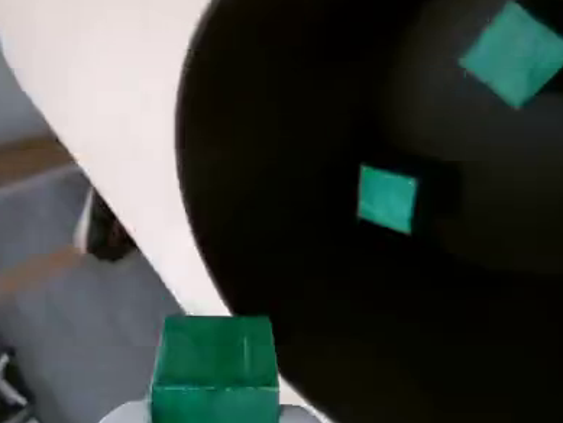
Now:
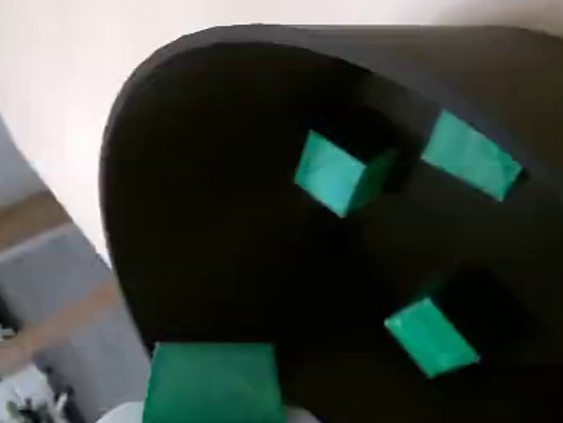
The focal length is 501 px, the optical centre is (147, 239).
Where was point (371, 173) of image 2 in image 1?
moved
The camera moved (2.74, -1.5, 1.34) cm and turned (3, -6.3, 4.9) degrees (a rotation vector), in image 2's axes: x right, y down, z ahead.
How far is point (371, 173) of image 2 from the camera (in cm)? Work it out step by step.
In image 1: it moved, so can't triangulate
Depth by eye ~ 14.3 cm
